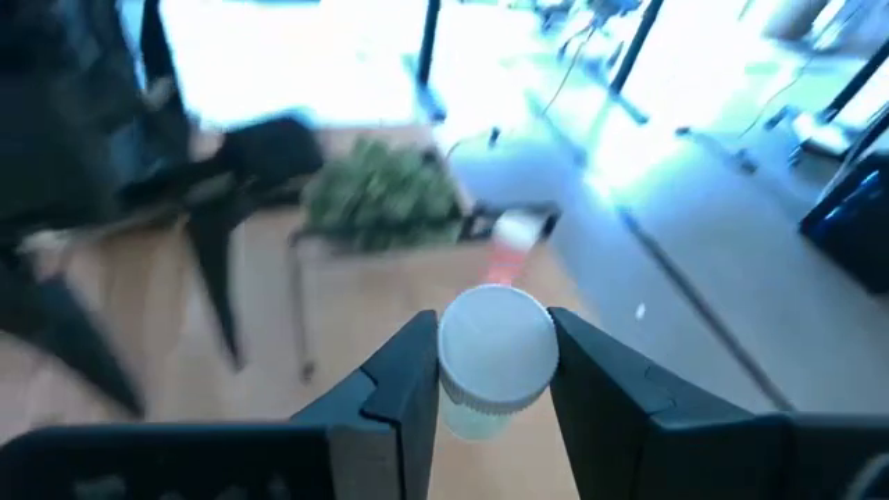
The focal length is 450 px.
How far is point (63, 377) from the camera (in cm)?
36.7
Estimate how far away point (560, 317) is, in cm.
10.0
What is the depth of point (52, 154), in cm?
15.4
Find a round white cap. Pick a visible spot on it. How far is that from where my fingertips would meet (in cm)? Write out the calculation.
Where the fingertips would meet: pixel (496, 327), depth ≈ 10.9 cm
Round white cap: pixel (499, 357), depth ≈ 9.1 cm
Ahead = object depth − fingertip depth = 9.1 − 10.9 = -1.8 cm
Right of the fingertips ≈ -0.1 cm
Down from the fingertips ≈ 0.3 cm
Straight-line distance = √(ahead² + right² + down²) = √((-1.8)² + (-0.1)² + 0.3²) = 1.8 cm
